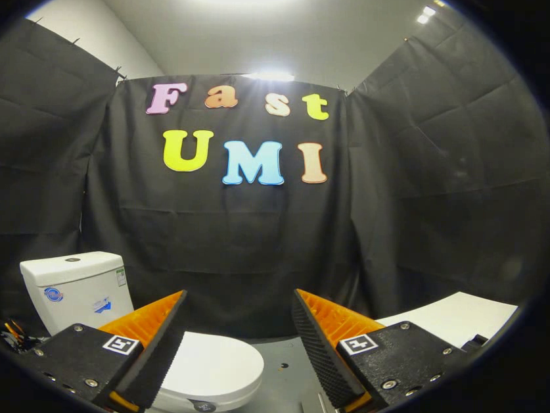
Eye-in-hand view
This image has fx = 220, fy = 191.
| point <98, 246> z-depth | 914 millimetres |
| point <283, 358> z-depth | 872 millimetres |
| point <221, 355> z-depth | 439 millimetres |
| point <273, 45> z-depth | 2026 millimetres |
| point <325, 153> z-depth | 1369 millimetres |
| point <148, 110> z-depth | 1185 millimetres |
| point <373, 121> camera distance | 1160 millimetres |
